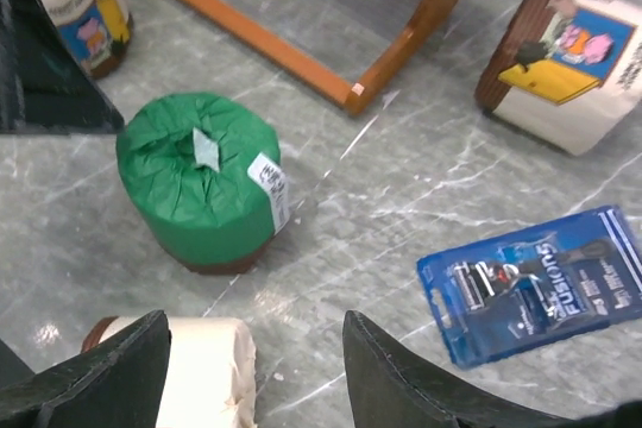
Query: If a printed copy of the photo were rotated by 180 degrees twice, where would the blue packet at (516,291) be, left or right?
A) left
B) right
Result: B)
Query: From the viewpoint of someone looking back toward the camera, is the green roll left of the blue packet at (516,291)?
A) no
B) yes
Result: A)
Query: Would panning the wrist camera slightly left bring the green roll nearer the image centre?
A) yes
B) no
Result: A)
